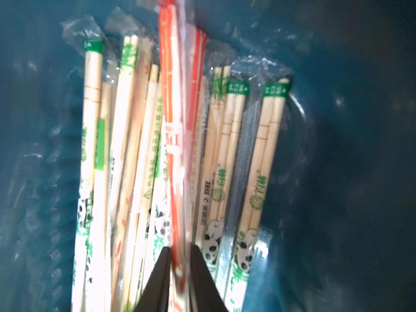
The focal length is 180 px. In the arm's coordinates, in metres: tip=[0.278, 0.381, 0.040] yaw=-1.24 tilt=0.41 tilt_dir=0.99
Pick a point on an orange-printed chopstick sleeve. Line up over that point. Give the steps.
Orange-printed chopstick sleeve: pixel (174, 121)
Going straight down, the gripper lands at: (184, 255)
Offset right in the image ~ -0.004 m
Offset up in the image ~ 0.067 m
Image right, in the arm's axes = (cos(yaw), sin(yaw)) = (cos(-1.24), sin(-1.24)) = (0.325, -0.946)
Image up, in the arm's axes = (-sin(yaw), cos(yaw)) = (0.946, 0.325)
Move = offset right * image right + offset up * image up = -0.004 * (0.325, -0.946) + 0.067 * (0.946, 0.325) = (0.062, 0.026) m
New position = tip + move = (0.278, 0.381) + (0.062, 0.026) = (0.340, 0.407) m
Distance to move = sqrt(0.062**2 + 0.026**2) = 0.067 m
Already lined up (within 0.02 m)? 0.067 >= 0.02, so no
